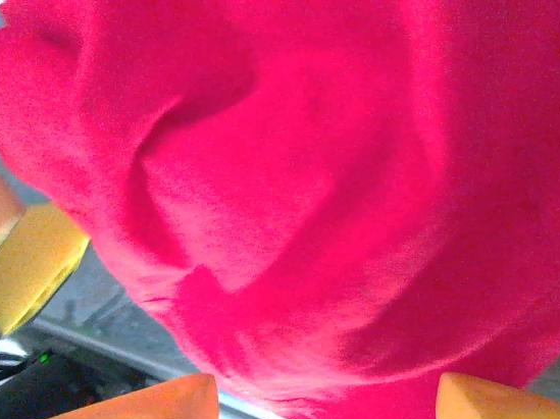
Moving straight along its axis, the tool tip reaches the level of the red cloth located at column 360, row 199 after 0.5 in.
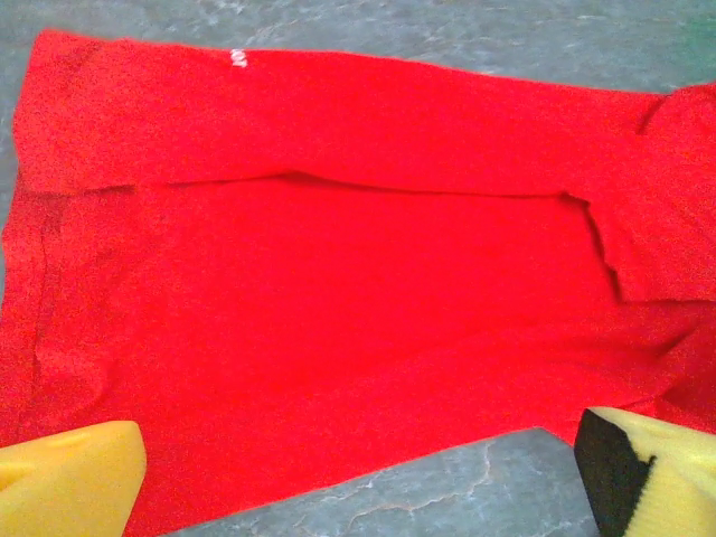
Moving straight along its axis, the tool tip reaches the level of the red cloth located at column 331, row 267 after 8.0 in.
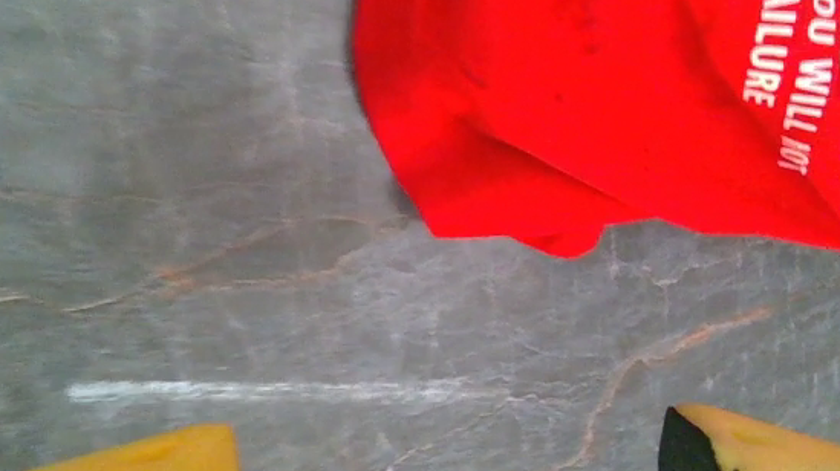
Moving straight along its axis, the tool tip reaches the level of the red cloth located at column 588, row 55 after 4.1 in.
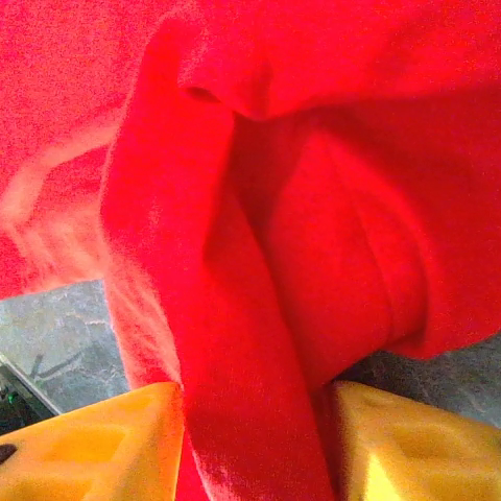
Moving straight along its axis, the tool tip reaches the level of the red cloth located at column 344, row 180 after 1.0 in.
